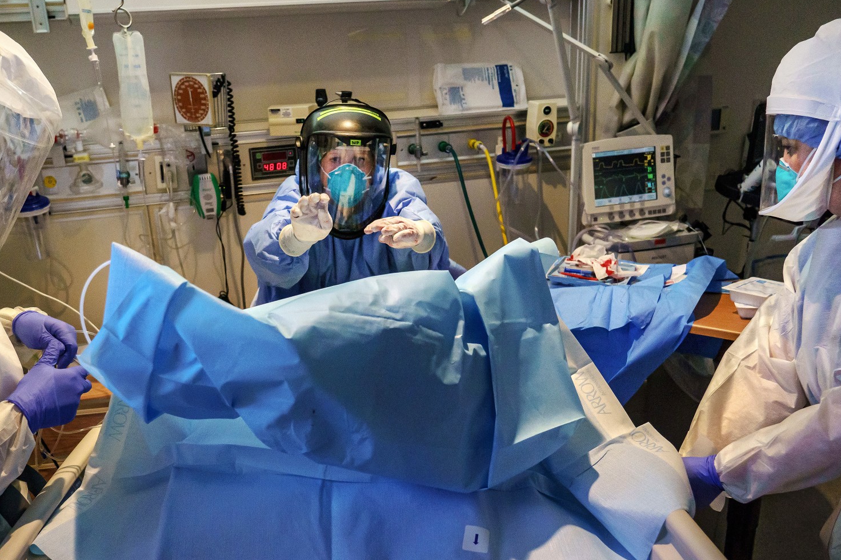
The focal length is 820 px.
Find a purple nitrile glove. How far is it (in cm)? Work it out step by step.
Location: (49, 391)
Endpoints: (29, 429), (61, 347)
Size in pixels = √((61 − 29)² + (429 − 347)²) = 88 px
Actual size ≈ 14.4 cm
Distance from the camera = focal length × actual size ÷ size in pixels = 820 × 14.4 ÷ 88 = 134.2 cm
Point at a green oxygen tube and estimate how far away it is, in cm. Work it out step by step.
Location: (465, 195)
Endpoints: (444, 140), (485, 257)
Size in pixels = √((485 − 444)² + (257 − 140)²) = 124 px
Actual size ≈ 36.6 cm
Distance from the camera = focal length × actual size ÷ size in pixels = 820 × 36.6 ÷ 124 = 242.0 cm
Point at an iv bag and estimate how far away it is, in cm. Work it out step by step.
Location: (133, 87)
Endpoints: (127, 29), (140, 146)
Size in pixels = √((140 − 127)² + (146 − 29)²) = 118 px
Actual size ≈ 30.1 cm
Distance from the camera = focal length × actual size ÷ size in pixels = 820 × 30.1 ÷ 118 = 209.2 cm
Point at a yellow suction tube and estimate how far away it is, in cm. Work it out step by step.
Location: (492, 182)
Endpoints: (479, 140), (507, 243)
Size in pixels = √((507 − 479)² + (243 − 140)²) = 107 px
Actual size ≈ 31.9 cm
Distance from the camera = focal length × actual size ÷ size in pixels = 820 × 31.9 ÷ 107 = 244.5 cm
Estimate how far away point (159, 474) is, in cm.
123.7
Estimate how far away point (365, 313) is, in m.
1.119
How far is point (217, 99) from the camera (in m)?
2.263
